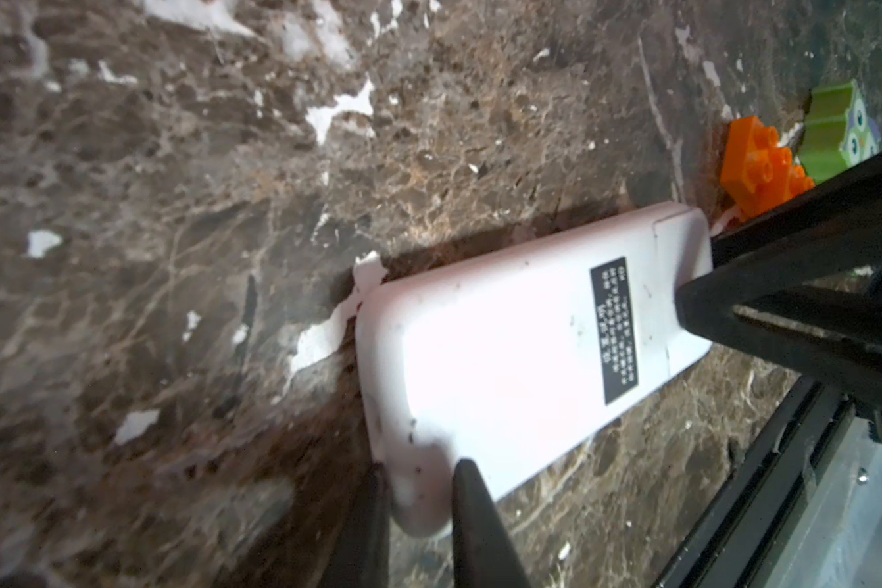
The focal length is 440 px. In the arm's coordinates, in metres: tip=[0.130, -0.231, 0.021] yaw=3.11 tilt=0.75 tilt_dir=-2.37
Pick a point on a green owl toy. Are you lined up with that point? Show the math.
Green owl toy: at (841, 131)
Spot straight below the gripper: (413, 488)
Offset right in the image ≈ 0.264 m
Offset up in the image ≈ 0.107 m
Image right, in the arm's axes = (cos(yaw), sin(yaw)) = (cos(3.11), sin(3.11)) = (-1.000, 0.032)
Image up, in the arm's axes = (-sin(yaw), cos(yaw)) = (-0.032, -1.000)
Move = offset right · image right + offset up · image up = 0.264 · (-1.000, 0.032) + 0.107 · (-0.032, -1.000) = (-0.267, -0.099) m
Target = tip + move = (0.130, -0.231) + (-0.267, -0.099) = (-0.137, -0.330) m
Distance to move = √((-0.267)² + (-0.099)²) = 0.285 m
Lined up (within 0.02 m)? 0.285 ≥ 0.02, so no
